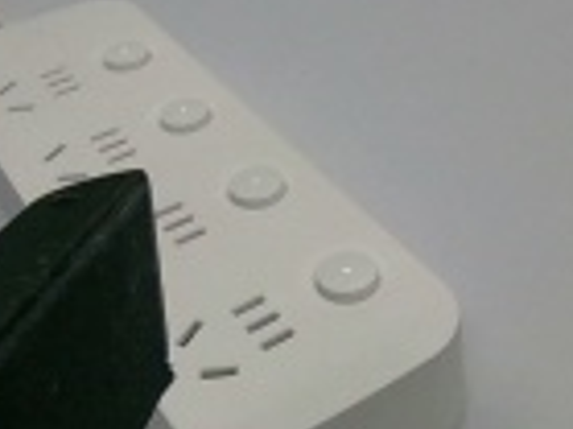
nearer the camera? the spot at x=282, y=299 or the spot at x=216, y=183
the spot at x=282, y=299
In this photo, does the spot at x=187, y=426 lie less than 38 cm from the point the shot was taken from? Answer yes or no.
yes
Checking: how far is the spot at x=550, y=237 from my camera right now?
25.4 cm
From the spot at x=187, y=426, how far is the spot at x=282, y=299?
3.8 cm
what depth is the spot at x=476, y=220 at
26.3 cm
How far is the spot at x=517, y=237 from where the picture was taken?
25.6 cm
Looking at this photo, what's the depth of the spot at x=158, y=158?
25.3 cm
